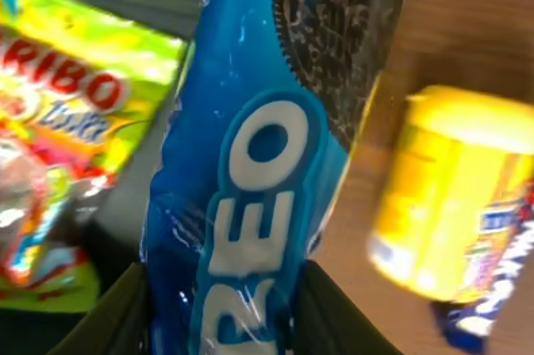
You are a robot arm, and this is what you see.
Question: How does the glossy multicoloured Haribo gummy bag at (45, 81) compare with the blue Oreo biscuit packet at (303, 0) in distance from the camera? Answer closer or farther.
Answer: Farther

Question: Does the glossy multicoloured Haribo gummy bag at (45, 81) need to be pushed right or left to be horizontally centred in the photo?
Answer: Right

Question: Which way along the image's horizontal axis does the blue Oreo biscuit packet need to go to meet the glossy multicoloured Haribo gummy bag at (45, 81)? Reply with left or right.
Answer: Left

